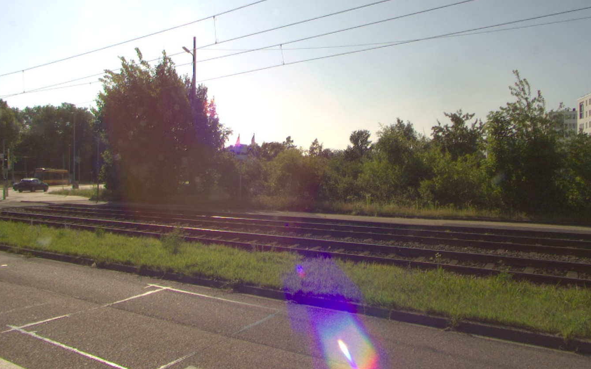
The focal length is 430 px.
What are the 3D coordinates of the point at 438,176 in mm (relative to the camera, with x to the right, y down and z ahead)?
(7452, -410, 23379)

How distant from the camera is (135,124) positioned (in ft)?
99.3

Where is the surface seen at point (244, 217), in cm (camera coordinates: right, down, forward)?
(-222, 135, 1830)

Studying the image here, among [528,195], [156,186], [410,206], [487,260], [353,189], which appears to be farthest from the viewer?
[156,186]

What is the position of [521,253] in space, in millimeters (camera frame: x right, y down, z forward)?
(5186, 1527, 10452)

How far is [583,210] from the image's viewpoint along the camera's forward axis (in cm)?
1809

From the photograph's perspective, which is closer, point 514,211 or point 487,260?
point 487,260

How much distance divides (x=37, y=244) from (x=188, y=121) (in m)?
20.2

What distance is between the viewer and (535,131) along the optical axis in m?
18.4

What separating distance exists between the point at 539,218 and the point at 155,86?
81.7 feet

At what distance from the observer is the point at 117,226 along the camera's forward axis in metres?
15.6

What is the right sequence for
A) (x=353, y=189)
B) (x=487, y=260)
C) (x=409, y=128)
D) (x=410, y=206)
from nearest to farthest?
(x=487, y=260), (x=410, y=206), (x=353, y=189), (x=409, y=128)

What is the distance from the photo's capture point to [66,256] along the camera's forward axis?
8.24m

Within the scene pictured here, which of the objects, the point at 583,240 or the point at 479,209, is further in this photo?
the point at 479,209

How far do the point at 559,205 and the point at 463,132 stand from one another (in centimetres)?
1991

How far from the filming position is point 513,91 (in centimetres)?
1875

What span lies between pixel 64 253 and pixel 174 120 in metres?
21.4

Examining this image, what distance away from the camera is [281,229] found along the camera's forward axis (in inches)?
560

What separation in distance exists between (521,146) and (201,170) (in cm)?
1857

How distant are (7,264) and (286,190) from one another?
59.0ft

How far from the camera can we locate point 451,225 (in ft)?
51.6

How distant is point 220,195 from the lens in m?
28.2

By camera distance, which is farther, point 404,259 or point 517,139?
point 517,139
